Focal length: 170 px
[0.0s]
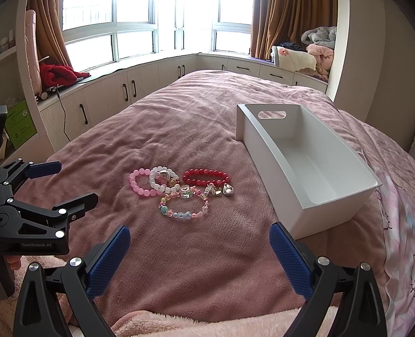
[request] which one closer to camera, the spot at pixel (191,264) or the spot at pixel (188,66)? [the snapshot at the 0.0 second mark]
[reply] That would be the spot at pixel (191,264).
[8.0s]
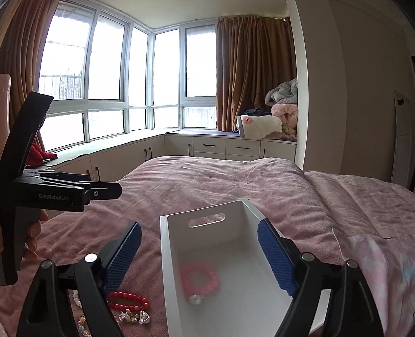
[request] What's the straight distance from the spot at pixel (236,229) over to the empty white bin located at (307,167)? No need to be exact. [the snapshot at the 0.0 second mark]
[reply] Estimated: 0.23 m.
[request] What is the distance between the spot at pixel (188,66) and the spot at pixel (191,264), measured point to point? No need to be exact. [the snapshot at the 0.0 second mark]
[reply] Around 1.83 m.
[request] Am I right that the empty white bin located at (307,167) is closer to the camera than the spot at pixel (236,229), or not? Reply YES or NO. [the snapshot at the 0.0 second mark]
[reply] NO
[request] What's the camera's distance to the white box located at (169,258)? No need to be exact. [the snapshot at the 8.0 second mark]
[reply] Its depth is about 0.21 m.
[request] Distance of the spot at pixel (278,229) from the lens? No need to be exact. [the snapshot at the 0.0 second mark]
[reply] Close to 0.10 m.
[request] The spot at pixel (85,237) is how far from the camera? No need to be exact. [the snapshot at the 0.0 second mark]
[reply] Estimated at 0.22 m.
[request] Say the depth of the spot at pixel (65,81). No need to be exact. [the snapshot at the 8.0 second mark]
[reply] 1.10 m or so.
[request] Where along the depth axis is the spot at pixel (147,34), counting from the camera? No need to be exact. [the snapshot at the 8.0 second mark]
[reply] That's 2.11 m.
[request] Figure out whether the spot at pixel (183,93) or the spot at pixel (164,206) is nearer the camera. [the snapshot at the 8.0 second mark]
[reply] The spot at pixel (164,206) sits closer.
